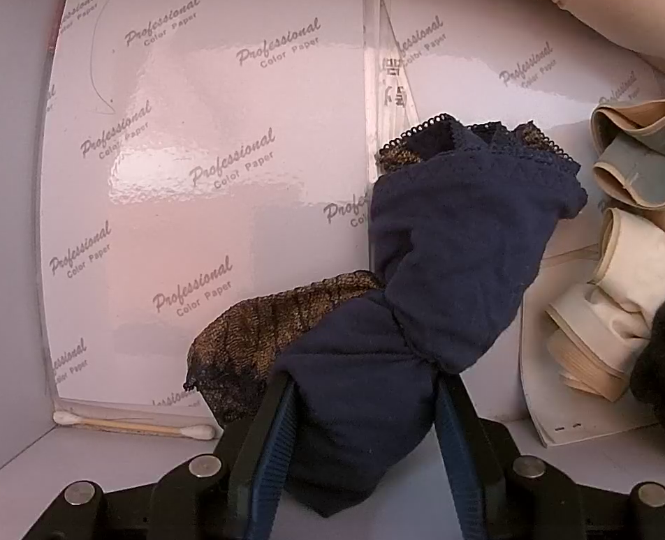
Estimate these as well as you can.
**What depth would a depth sensor at the camera report for pixel (x=480, y=346)? (in centimetres) Return JSON.**
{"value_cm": 10.5}

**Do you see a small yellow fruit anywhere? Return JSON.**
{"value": false}

**please estimate depth for the cotton swab at (x=197, y=432)
(in centimetres) Return JSON.**
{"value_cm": 14.7}

**Tell me how far it is between pixel (x=481, y=331) and pixel (x=188, y=222). (in centimetres) Return JSON.**
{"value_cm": 10.7}

